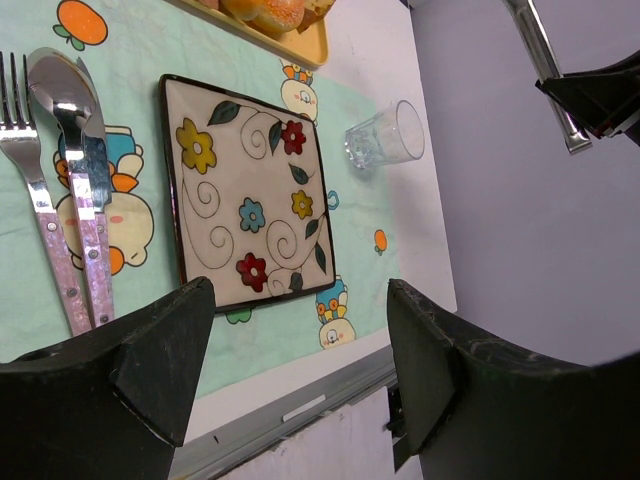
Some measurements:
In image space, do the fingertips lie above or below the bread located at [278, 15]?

below

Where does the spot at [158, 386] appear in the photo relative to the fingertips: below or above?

below

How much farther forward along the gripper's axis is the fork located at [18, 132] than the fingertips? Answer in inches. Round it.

roughly 5 inches

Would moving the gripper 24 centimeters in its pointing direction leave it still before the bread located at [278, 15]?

yes

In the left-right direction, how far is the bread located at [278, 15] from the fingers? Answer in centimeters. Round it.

left: 4 centimeters

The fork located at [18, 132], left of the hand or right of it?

left

